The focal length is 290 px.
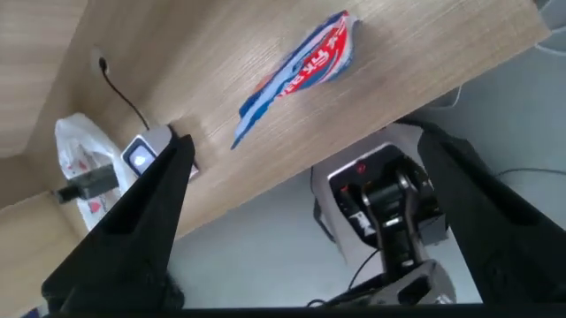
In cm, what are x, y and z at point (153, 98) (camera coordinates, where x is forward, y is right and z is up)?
(55.3, -24.9, 11.5)

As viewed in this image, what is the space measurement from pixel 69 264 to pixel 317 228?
136.5 centimetres

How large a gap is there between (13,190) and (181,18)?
799 mm

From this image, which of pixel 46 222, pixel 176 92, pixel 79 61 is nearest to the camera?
pixel 176 92

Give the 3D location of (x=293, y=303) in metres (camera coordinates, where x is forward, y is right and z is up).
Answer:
(1.603, 0.056, -0.810)

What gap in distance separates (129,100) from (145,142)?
143 millimetres

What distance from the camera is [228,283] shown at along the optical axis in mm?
1825

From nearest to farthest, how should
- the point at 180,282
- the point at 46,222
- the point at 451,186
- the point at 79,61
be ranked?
1. the point at 451,186
2. the point at 79,61
3. the point at 46,222
4. the point at 180,282

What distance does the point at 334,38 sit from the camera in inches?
10.57

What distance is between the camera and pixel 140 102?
1.879ft

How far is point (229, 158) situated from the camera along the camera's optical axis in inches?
20.24

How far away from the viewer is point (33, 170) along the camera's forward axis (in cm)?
89.1

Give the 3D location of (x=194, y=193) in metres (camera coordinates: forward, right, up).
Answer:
(0.588, -0.181, -0.071)

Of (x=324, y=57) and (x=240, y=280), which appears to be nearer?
(x=324, y=57)

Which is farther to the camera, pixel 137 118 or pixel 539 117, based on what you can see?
pixel 539 117

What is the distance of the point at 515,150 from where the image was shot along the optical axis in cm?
95.5

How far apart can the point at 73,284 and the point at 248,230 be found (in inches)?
62.24

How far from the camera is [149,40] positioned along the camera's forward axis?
510 mm

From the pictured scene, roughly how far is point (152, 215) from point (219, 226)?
1.690 metres

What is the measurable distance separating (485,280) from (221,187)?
497 mm

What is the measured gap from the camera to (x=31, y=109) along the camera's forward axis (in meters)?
0.737

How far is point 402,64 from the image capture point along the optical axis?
0.343 meters
